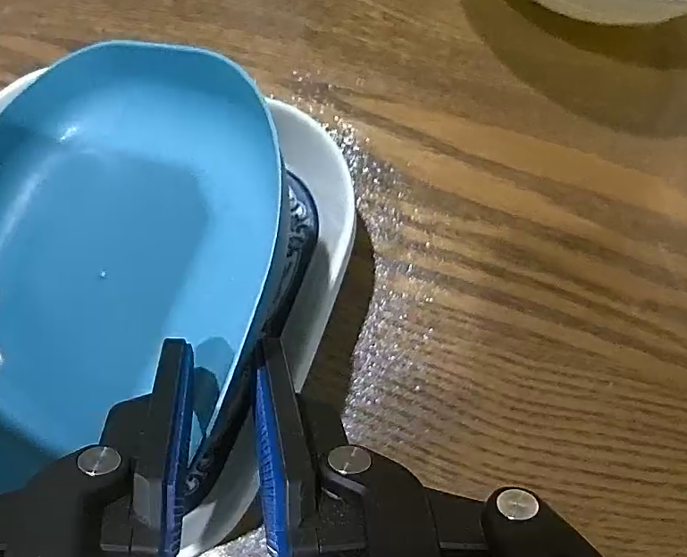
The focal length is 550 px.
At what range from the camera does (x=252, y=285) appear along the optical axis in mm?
137

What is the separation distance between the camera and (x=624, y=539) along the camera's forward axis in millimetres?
139

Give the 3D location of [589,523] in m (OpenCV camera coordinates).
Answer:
(0.076, 0.073, 0.142)

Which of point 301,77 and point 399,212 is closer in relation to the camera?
point 399,212

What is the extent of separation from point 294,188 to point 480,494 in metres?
0.102

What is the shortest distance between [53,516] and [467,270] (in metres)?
0.136

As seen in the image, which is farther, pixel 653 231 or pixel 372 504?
pixel 653 231

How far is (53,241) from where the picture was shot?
15.4 cm

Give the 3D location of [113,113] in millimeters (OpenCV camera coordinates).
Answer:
(-73, -53, 160)

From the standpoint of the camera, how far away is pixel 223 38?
0.205 metres

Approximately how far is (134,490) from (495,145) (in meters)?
0.158

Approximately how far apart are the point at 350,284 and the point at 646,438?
0.109 meters

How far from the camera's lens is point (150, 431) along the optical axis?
8.7cm

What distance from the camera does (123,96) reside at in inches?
6.22

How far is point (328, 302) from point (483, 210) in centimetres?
6.6

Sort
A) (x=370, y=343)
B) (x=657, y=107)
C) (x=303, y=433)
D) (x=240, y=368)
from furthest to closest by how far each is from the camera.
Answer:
(x=657, y=107), (x=370, y=343), (x=240, y=368), (x=303, y=433)

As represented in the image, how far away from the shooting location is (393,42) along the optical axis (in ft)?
0.661

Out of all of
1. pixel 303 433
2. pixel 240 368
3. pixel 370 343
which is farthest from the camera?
pixel 370 343

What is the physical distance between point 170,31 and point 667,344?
0.227 meters

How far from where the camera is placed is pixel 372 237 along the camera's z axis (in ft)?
0.571

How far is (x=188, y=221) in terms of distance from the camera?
0.148m

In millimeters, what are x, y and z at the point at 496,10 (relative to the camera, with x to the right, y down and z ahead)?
(69, -108, 206)
